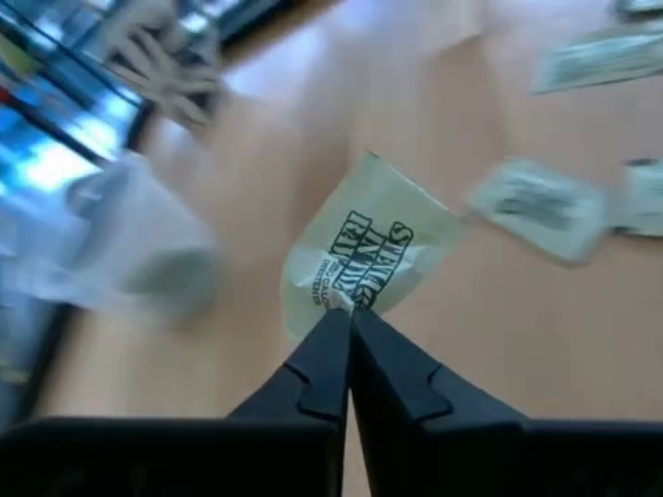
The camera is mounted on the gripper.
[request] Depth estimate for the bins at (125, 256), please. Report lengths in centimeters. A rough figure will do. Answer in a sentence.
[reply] Relative to the camera, the bins at (125, 256) sits at a depth of 25 cm.
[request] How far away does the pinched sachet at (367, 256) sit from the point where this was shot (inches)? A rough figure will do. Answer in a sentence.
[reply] The range from the camera to the pinched sachet at (367, 256) is 5 in.
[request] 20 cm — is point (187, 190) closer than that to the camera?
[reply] No.
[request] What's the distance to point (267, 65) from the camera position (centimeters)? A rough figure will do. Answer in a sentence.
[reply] The estimated depth of point (267, 65) from the camera is 44 cm.
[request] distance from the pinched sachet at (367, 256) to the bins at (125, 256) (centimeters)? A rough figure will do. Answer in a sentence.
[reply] From the pinched sachet at (367, 256) to the bins at (125, 256) it is 18 cm.
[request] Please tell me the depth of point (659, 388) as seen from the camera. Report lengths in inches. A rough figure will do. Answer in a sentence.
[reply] The z-distance from the camera to point (659, 388) is 6 in.
